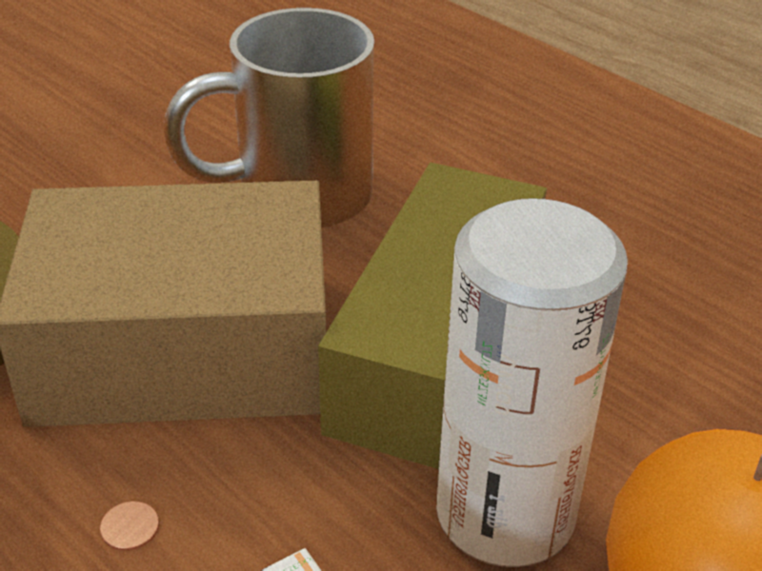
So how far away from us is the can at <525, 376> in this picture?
13.6 inches
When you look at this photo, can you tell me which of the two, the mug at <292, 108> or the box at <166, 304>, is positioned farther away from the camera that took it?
The mug
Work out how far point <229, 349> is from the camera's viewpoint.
17.4 inches
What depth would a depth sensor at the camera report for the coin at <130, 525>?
16.6 inches
